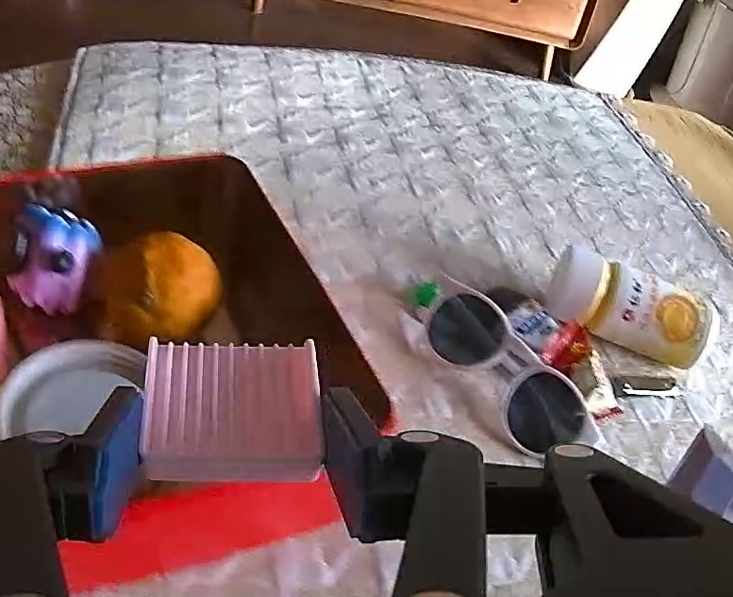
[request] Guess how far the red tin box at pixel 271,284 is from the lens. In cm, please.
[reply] Its depth is about 34.6 centimeters.
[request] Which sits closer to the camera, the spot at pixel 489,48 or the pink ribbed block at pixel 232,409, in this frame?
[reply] Pretty sure it's the pink ribbed block at pixel 232,409.
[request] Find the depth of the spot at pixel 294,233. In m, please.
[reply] I'd say 0.422 meters.
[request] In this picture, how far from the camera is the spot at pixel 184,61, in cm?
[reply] Estimated at 51.0 centimeters.
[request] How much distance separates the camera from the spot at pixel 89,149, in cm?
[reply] It's 42.3 centimeters away.
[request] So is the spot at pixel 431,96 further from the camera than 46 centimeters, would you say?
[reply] Yes
